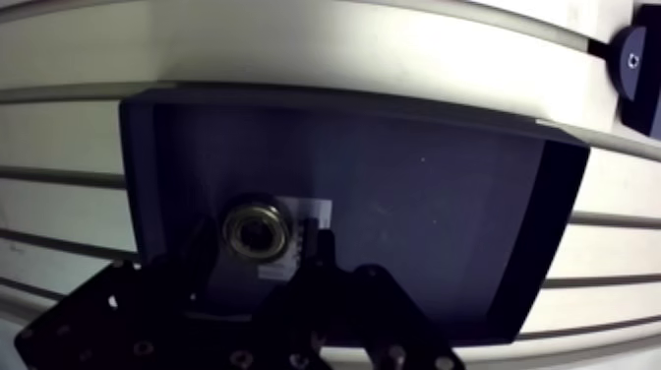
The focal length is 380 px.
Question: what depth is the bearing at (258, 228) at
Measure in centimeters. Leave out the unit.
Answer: 18

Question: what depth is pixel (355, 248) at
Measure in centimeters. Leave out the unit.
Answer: 19

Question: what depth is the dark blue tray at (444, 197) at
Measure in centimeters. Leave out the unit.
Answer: 18

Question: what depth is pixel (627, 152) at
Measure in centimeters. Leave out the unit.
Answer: 18

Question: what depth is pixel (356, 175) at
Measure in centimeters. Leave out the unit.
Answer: 18

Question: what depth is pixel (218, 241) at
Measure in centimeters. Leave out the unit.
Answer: 19

